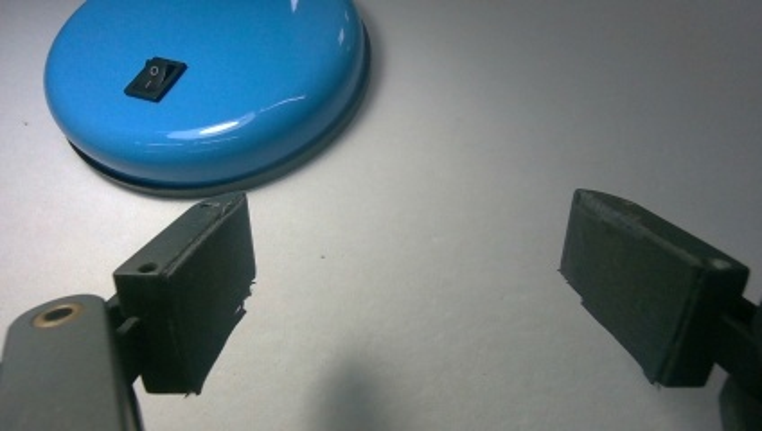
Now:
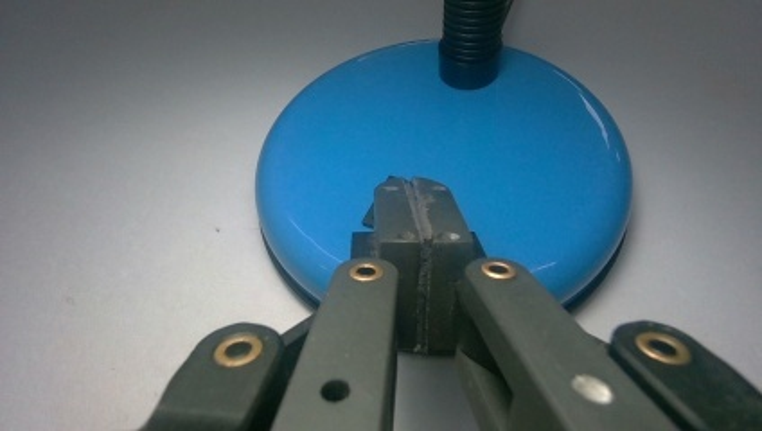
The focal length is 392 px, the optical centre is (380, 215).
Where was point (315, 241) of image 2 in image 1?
[85, 110]
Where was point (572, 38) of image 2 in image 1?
out of view
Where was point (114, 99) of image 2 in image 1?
out of view
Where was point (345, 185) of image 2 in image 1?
[118, 67]
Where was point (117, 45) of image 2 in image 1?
out of view
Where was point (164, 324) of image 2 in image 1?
out of view
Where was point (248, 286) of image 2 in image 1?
[51, 163]
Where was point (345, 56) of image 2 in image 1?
out of view
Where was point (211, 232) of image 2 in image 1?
[19, 126]
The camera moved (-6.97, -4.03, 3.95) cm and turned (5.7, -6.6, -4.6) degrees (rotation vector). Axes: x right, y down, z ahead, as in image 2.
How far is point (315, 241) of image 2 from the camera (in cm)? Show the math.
Same point in image 1: (85, 110)
Lens distortion: small
With the camera's turn undone = (85, 110) rotated by (-5.7, 6.6, 4.6) degrees = (163, 138)
Disparity in x = 163 - 315 = -152 px
Pixels from centre = 163 - 380 = -217 px
Depth = (focal length * move right - pixels from centre * move ahead) / disparity = (392 * (-6.97) - (-217) * 3.95) / (-152) = (-2732.24 - (-857.15)) / (-152) = -1875.09 / (-152) = 12.3 cm
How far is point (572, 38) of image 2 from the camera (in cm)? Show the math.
Same point in image 1: out of view, so can't triangulate
Depth ≈ 20.8 cm
